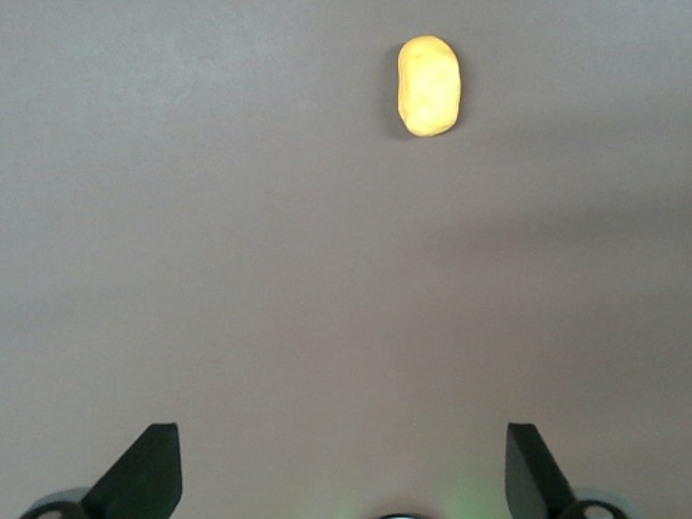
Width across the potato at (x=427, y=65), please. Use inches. about 2.3 inches
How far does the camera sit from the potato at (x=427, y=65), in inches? about 19.9 inches
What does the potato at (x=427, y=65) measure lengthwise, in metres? about 0.090 metres
